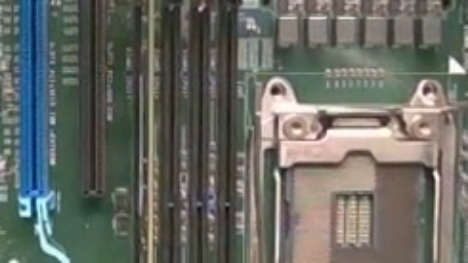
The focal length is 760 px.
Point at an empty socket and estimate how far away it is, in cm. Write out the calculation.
Pixel: (356, 208)
Edge pixels: (270, 217), (455, 217)
Size in the image = 455 - 270 = 185 px
Actual size ≈ 7.0 cm
Distance from the camera = focal length × actual size / size in the image = 760 × 7.0 / 185 = 28.8 cm
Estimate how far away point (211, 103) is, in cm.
27.2
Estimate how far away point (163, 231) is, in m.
0.272
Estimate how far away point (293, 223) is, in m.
0.274
